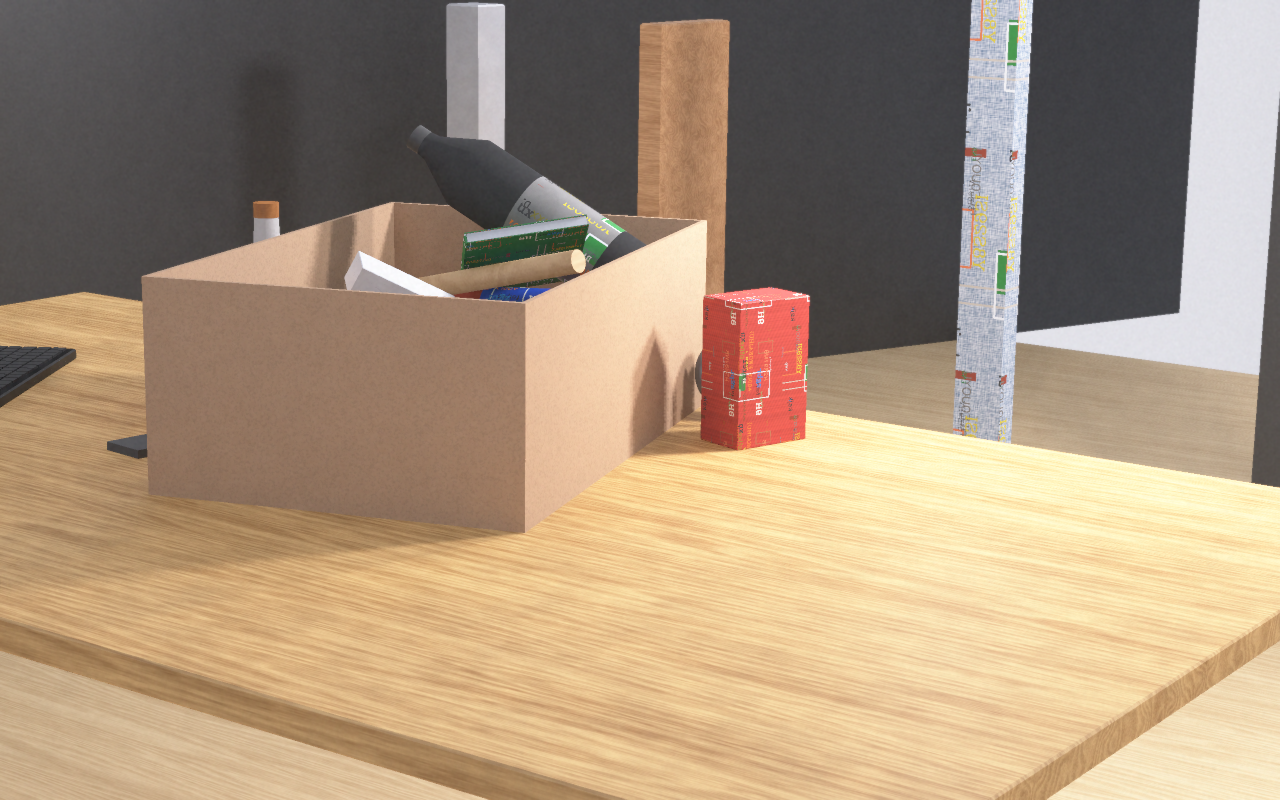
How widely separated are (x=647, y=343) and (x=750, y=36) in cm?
417.1

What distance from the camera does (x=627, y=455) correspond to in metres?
2.468

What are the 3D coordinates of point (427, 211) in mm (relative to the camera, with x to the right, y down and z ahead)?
(-257, -228, 2791)

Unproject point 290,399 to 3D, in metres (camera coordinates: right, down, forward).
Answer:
(-0.337, 0.000, 2.228)

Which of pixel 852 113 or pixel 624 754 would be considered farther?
pixel 852 113

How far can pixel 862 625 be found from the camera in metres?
1.918

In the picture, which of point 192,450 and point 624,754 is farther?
point 192,450

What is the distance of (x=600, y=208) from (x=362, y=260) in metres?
4.015

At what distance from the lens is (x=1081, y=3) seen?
23.695ft

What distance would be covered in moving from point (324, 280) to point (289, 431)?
17.02 inches

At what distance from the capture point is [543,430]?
2207 millimetres

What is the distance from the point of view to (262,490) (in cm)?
225.7

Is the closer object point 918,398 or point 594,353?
point 594,353

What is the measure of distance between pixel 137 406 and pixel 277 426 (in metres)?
0.505

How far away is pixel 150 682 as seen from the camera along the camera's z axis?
1808 mm

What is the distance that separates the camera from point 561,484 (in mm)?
2269

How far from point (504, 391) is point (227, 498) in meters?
0.320

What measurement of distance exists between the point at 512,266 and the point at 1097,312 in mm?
5325

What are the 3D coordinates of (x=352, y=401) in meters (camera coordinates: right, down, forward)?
(-0.275, 0.001, 2.208)

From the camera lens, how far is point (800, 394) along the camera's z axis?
8.381 ft

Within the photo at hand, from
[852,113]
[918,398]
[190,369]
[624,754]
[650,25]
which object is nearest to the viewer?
[624,754]

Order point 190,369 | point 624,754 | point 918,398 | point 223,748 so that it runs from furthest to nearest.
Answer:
point 918,398, point 223,748, point 190,369, point 624,754

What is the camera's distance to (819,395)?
6378 millimetres
